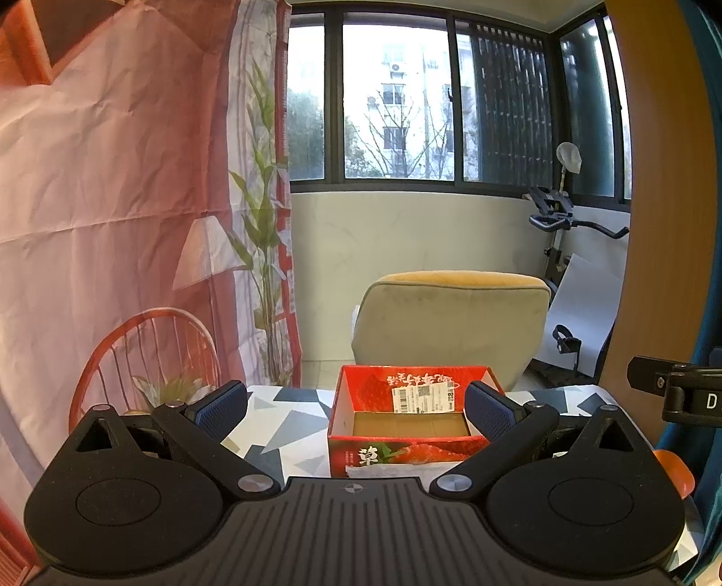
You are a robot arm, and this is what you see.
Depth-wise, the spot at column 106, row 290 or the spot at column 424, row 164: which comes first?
the spot at column 106, row 290
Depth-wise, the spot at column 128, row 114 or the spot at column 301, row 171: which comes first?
the spot at column 128, row 114
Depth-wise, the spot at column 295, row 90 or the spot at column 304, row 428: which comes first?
the spot at column 304, row 428
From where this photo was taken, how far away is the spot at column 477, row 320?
approx. 26.4 inches
